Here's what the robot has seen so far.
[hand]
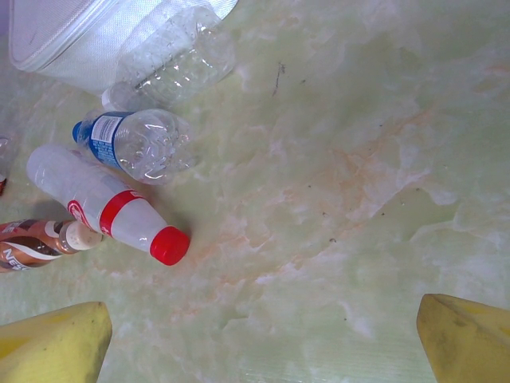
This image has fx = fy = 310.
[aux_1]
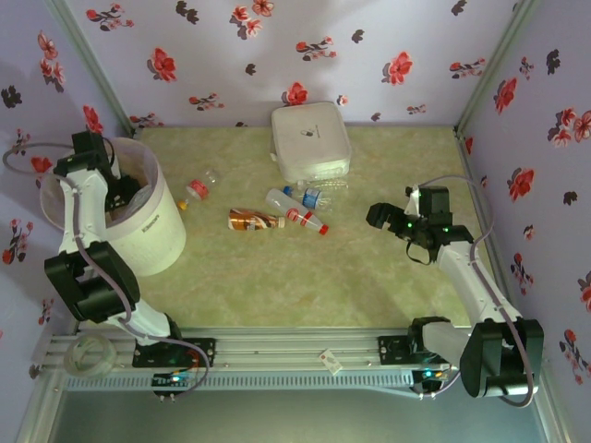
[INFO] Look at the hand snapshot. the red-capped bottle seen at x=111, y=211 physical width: 2.0 inches
